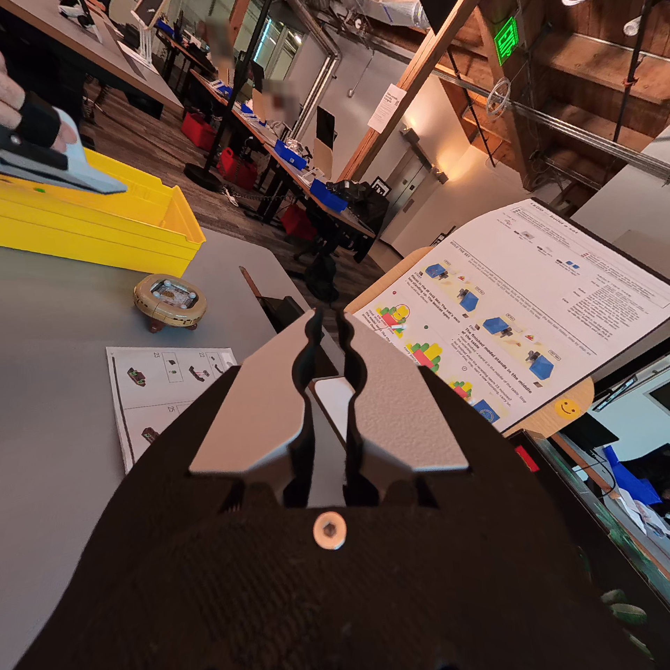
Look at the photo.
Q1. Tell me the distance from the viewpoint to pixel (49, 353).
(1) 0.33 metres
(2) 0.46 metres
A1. 1

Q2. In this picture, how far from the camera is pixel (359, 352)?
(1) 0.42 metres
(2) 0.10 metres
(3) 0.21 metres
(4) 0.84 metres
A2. 2

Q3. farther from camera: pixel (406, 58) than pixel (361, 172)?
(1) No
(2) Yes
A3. 2

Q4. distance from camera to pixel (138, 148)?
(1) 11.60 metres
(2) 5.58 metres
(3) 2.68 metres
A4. 3

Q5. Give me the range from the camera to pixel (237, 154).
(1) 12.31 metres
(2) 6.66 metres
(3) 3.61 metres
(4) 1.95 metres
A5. 3

